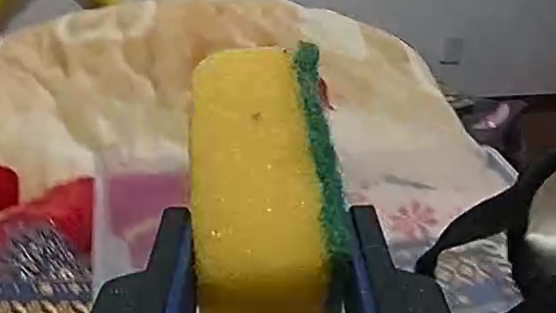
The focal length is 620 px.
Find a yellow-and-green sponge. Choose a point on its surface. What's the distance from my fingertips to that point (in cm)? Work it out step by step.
Where the fingertips would meet: pixel (270, 231), depth ≈ 13.1 cm
Yellow-and-green sponge: pixel (267, 186), depth ≈ 11.4 cm
Ahead = object depth - fingertip depth = 11.4 - 13.1 = -1.7 cm
Right of the fingertips ≈ 0.0 cm
Down from the fingertips ≈ -1.3 cm
Distance = √(ahead² + right² + down²) = √((-1.7)² + 0.0² + (-1.3)²) = 2.1 cm
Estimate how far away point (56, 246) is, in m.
0.46
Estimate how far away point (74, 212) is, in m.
0.51
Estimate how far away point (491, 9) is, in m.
2.00
